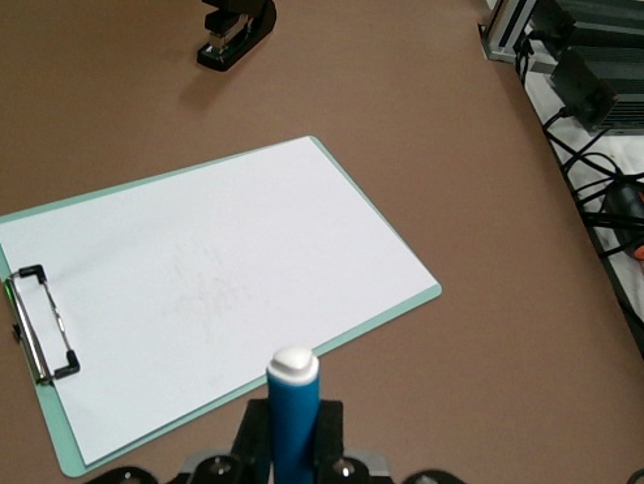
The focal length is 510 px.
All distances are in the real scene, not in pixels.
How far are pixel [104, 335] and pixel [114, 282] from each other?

around 0.046 m

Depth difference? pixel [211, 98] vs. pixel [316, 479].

around 0.430 m

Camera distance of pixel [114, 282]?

around 0.383 m

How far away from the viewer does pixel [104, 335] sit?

around 0.355 m

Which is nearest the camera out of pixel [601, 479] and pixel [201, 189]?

pixel [601, 479]

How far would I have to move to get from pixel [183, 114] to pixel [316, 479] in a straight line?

around 0.470 m

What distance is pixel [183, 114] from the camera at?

around 0.528 m

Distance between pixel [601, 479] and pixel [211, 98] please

around 0.499 m

